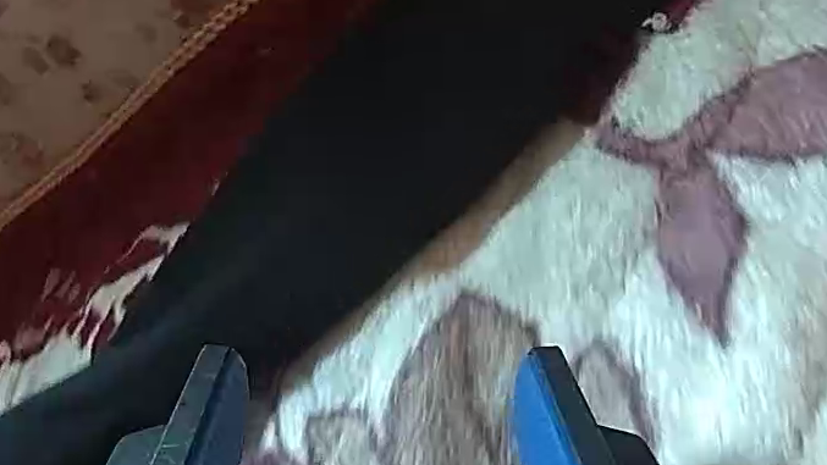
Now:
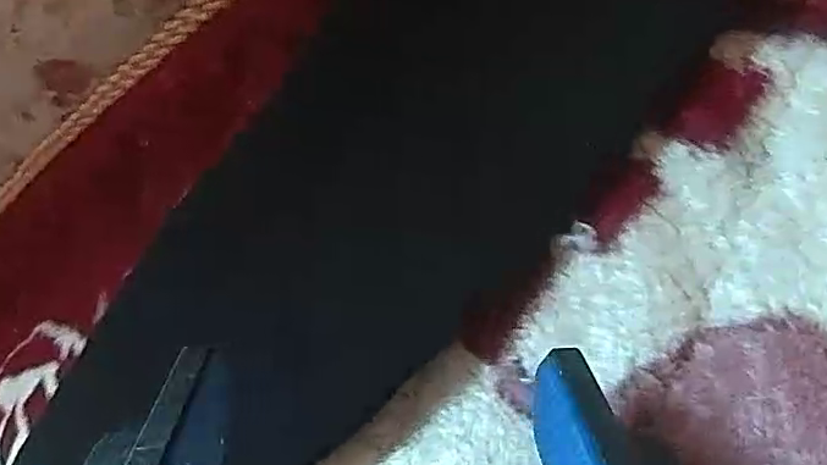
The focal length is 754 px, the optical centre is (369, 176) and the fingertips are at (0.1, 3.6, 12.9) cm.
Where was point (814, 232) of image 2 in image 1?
out of view
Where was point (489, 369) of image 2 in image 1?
[589, 131]
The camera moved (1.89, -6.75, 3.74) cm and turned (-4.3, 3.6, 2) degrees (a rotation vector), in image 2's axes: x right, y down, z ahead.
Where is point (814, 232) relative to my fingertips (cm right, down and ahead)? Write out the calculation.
Same point in image 1: out of view, so can't triangulate
Depth ≈ 11.4 cm
Right of the camera ≈ 7.7 cm
Down from the camera ≈ 1.0 cm
From the fingertips = (right, down, depth) - fingertips = (7.7, 1.0, 11.4) - (0.1, 3.6, 12.9) = (7.6, -2.6, -1.5) cm
If I closed now, would that point be between the fingertips? no
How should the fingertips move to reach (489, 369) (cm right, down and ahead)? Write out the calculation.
Same point in image 1: (589, 131)
Lens distortion: small
Without the rotation = (589, 131) rotated by (4.3, -3.6, -2) degrees = (537, 68)
Shift in y = 68 - 369 = -301 px
Pixels from centre = 68 - 176 = -108 px
Depth = (focal length × move down - pixels from centre × move ahead) / shift = (754 × (-6.75) - (-108) × 3.74) / (-301) = (-5089.5 - (-403.92)) / (-301) = -4685.58 / (-301) = 15.6 cm
Right of the camera = (x - centre x) × depth / focal length = (489 - 369) × 15.6 / 754 = 2.5 cm
Down from the camera = (y - centre y) × depth / focal length = (369 - 176) × 15.6 / 754 = 4.0 cm
From the fingertips = (right, down, depth) - fingertips = (2.5, 4.0, 15.6) - (0.1, 3.6, 12.9) = (2.4, 0.4, 2.7) cm
If I closed now, would that point be between the fingertips? no
